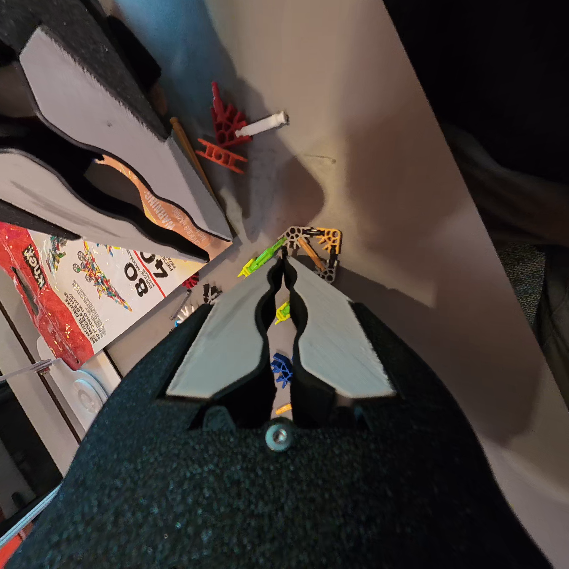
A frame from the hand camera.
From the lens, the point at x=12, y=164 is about 9.2 centimeters away.
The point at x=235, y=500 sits 4.3 centimeters from the camera.
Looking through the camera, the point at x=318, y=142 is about 13.6 centimeters away.
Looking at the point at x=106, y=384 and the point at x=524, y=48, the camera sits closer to the point at x=524, y=48.
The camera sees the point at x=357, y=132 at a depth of 12.7 centimeters.
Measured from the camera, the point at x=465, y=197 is 11.6 centimeters away.
